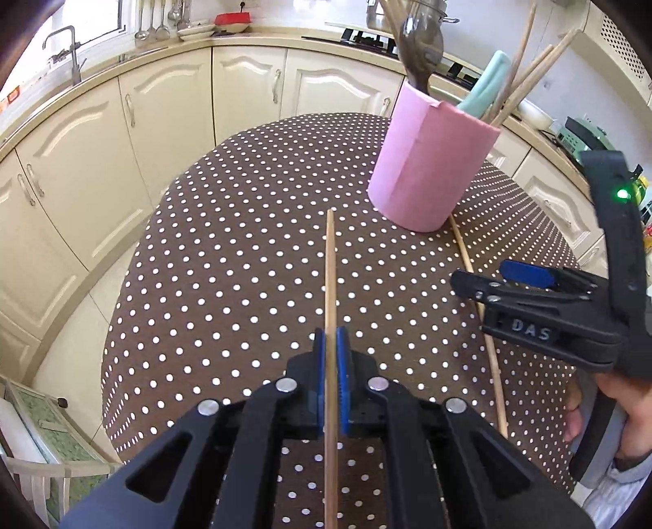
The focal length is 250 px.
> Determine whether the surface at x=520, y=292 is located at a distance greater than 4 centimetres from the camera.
yes
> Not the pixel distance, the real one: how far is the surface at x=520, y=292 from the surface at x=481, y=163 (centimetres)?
11.0 centimetres
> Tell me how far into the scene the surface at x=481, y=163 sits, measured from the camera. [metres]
0.146 metres
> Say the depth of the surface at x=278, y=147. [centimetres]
23.3 centimetres
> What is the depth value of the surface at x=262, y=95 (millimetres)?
739 millimetres
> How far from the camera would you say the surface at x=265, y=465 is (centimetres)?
4.3 centimetres
